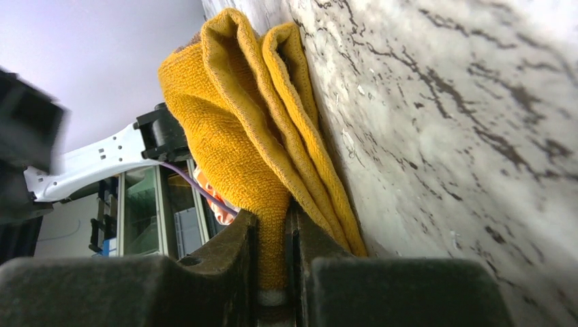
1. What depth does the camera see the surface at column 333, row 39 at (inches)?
Somewhere near 3.0 inches.
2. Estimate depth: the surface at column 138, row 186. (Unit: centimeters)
Looks like 281.6 centimeters.
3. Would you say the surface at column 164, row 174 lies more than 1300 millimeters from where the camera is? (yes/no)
Yes.
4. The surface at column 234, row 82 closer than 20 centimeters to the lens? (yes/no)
Yes.
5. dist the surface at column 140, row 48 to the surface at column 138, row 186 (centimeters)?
Approximately 250.7 centimeters.
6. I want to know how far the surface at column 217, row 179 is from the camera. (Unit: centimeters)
Roughly 11.9 centimeters from the viewpoint.
